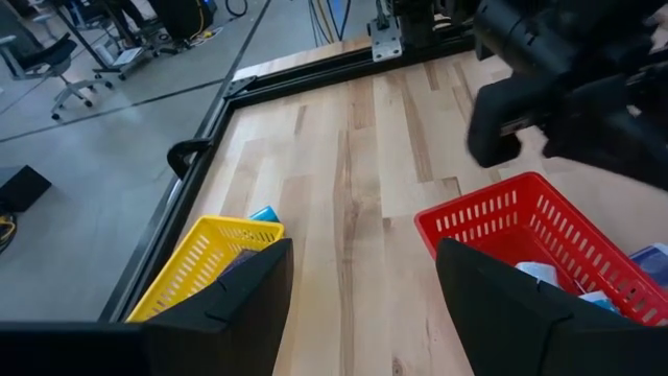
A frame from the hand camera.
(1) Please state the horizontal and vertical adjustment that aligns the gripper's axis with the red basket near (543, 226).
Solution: right by 0.161 meters, then down by 0.068 meters
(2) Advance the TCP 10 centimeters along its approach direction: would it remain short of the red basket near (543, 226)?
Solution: yes
